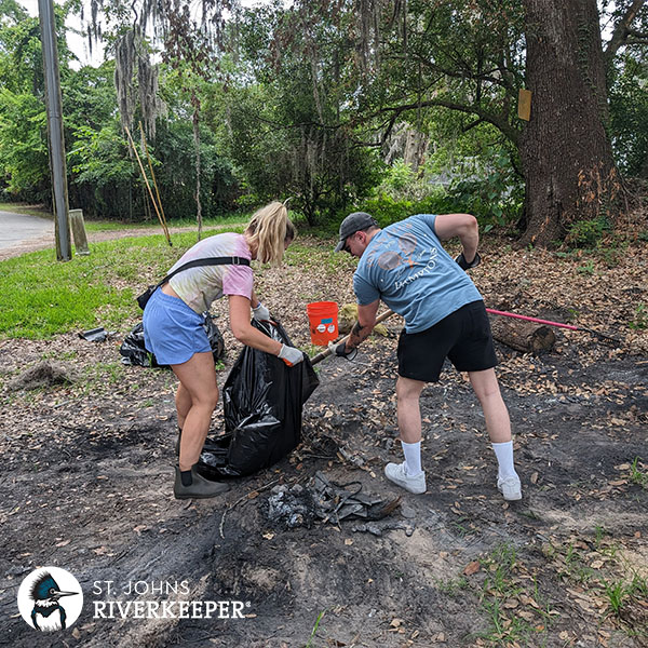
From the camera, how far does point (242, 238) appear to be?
257 centimetres

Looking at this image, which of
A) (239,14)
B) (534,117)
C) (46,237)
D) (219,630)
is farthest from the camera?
(46,237)

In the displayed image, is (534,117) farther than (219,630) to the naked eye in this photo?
Yes

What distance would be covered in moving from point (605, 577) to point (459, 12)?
7.81 meters

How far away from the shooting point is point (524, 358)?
170 inches

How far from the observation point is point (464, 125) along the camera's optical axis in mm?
9898

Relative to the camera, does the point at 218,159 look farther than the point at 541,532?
Yes

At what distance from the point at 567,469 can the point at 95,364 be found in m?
3.99

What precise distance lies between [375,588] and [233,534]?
71 cm

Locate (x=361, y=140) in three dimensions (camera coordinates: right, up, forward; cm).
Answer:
(69, 341, 991)

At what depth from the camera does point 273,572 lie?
2.20m

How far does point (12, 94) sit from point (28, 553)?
2126cm

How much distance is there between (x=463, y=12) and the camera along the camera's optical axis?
24.7 feet

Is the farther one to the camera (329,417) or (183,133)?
(183,133)

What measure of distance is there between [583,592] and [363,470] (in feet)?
3.96

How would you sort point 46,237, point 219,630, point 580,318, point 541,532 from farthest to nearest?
point 46,237
point 580,318
point 541,532
point 219,630

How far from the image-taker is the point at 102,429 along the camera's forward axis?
369cm

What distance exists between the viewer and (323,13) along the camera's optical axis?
6.21 m

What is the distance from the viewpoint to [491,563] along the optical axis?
2.20m

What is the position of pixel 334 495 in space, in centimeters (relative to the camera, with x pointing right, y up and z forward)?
(5, -85, 264)

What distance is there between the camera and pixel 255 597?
2.10 metres

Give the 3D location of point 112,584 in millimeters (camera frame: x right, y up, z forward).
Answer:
(-865, -1069, 2180)

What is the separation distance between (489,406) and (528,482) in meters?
0.54
